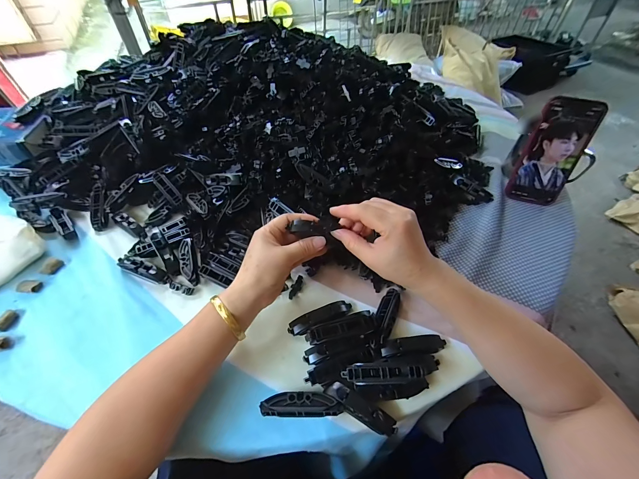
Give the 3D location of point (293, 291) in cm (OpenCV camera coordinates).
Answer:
(-3.3, 6.7, 37.3)

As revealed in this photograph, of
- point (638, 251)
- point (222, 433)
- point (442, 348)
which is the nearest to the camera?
point (222, 433)

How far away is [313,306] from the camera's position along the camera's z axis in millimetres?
366

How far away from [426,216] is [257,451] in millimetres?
378

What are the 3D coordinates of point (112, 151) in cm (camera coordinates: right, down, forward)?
(-35.2, -15.1, 49.2)

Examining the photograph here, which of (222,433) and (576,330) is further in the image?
(576,330)

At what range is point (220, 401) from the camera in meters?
0.294

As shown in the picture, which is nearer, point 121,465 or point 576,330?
point 121,465

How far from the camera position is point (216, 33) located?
61.0cm

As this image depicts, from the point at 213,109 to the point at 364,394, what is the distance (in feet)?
1.625

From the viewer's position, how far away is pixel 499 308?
30.1cm

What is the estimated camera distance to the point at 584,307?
127.3 cm

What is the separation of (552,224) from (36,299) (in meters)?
0.745

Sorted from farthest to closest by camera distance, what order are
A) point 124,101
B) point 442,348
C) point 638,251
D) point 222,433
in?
1. point 638,251
2. point 124,101
3. point 442,348
4. point 222,433

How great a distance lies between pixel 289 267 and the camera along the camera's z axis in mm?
313

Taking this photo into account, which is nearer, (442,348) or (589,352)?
(442,348)

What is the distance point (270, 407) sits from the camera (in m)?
0.283

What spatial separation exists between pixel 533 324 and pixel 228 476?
378mm

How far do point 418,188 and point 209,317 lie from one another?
356mm

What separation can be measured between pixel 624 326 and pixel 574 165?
123.6 cm

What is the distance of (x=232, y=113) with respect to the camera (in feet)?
1.622

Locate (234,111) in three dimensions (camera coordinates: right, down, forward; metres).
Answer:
(-0.146, -0.218, 0.494)

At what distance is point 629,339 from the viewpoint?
3.843ft
